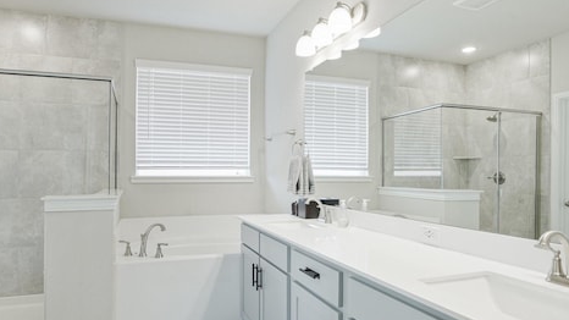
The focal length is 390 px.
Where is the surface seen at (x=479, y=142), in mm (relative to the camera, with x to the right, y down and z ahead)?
(786, -69, 1608)

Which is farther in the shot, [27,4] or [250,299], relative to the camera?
[27,4]

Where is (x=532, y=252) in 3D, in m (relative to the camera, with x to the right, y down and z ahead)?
(0.86, 0.32, 1.36)

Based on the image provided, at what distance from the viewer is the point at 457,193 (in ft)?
5.65

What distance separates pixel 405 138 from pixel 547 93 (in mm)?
747

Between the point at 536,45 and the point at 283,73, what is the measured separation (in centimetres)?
230

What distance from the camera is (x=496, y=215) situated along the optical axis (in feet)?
4.99

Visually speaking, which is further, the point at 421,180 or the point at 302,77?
the point at 302,77

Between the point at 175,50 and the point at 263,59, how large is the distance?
34.9 inches

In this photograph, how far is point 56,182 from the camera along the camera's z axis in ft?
10.7

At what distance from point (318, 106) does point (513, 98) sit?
4.90 feet

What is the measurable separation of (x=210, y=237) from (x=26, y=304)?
5.37 feet

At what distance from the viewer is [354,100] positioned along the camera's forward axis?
2.42 m

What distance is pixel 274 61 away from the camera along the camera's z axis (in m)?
3.79

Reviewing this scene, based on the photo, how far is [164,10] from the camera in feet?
11.1

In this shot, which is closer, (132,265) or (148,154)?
(132,265)

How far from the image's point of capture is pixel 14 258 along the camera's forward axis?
10.2ft

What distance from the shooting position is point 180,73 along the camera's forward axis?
378cm

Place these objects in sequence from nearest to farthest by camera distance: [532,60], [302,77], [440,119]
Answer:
[532,60] → [440,119] → [302,77]

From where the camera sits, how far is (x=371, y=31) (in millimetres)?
2247

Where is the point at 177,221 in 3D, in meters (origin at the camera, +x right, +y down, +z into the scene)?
(-1.03, 0.60, 3.66)

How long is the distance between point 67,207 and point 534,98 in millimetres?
2573

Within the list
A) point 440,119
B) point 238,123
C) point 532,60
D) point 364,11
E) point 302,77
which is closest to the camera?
point 532,60
